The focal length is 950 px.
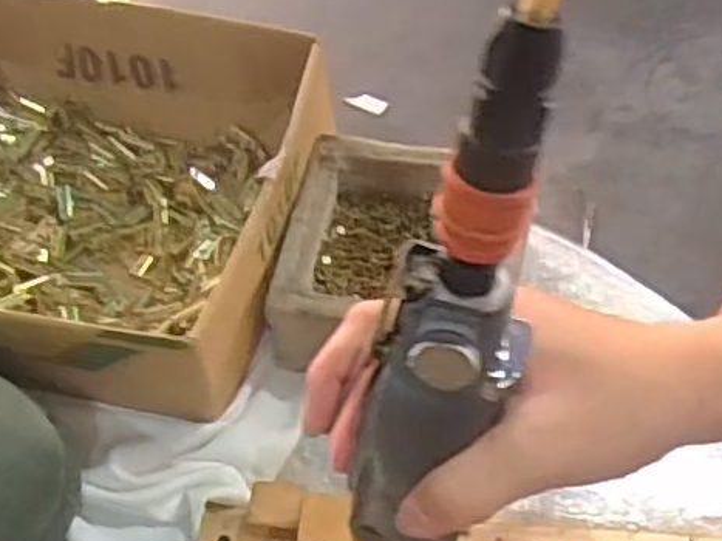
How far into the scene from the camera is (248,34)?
722 millimetres

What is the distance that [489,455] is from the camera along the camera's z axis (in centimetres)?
33.6

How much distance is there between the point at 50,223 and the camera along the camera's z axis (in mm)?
748

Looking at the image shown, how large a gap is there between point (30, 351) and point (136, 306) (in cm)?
10.7

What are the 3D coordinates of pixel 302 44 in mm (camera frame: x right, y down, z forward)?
(-44, -169, 722)

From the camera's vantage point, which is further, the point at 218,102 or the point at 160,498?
the point at 218,102

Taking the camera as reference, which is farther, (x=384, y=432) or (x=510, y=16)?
(x=384, y=432)

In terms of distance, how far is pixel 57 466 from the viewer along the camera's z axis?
526 millimetres

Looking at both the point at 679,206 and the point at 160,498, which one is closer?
the point at 160,498

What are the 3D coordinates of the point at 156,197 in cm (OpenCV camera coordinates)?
(-16.4, -5.9, 76.4)

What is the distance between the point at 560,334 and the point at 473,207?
87mm

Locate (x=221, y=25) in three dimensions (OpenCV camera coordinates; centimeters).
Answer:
(-10.5, -18.4, 72.5)

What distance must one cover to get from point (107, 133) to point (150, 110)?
4.2 cm

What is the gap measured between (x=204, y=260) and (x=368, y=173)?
14.0 centimetres

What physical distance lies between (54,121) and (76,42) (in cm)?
6.8

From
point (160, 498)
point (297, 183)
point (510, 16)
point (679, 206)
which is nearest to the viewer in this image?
point (510, 16)

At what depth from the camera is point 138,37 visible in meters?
0.765

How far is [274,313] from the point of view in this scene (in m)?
0.637

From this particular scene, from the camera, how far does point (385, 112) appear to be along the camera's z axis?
207.4 cm

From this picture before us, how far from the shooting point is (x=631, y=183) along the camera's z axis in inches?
71.45

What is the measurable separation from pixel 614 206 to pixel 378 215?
3.888 feet

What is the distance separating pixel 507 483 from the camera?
0.334 metres

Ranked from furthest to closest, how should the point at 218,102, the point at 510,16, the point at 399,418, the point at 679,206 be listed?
1. the point at 679,206
2. the point at 218,102
3. the point at 399,418
4. the point at 510,16
